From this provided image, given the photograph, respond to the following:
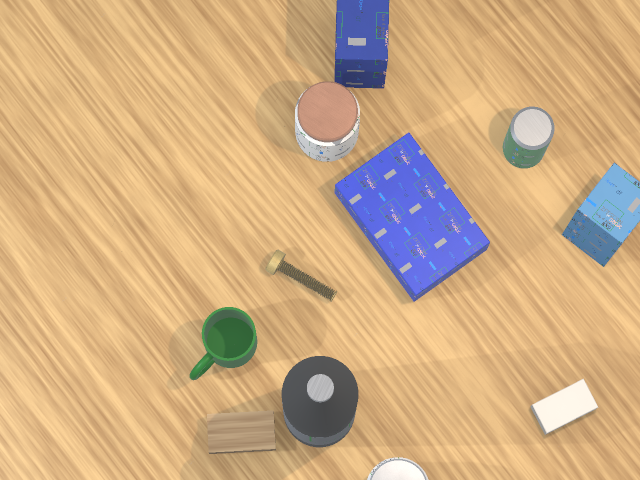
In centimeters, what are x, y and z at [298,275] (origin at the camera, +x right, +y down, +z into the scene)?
(-2.6, 4.4, 322.1)

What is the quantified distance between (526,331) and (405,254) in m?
0.19

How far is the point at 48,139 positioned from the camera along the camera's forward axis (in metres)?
3.27

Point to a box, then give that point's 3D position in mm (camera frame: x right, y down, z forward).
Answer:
(411,216), at (111, -29, 3190)

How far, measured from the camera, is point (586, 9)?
3.30 metres

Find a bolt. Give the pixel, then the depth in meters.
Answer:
[298, 275], 3.221 meters

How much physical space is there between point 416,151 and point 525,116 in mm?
149

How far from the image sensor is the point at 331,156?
127.02 inches

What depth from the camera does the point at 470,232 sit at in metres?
3.19

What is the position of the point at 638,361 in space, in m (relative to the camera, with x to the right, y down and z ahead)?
(0.393, 0.150, 3.229)

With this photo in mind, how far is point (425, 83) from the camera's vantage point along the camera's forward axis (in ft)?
10.76

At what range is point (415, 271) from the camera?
318.0cm

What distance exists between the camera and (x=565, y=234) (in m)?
3.23

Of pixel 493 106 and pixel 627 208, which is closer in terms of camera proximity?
pixel 627 208

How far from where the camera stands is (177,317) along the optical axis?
3235 mm

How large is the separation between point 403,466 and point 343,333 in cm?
20.9

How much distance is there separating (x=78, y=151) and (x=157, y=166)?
3.95 inches
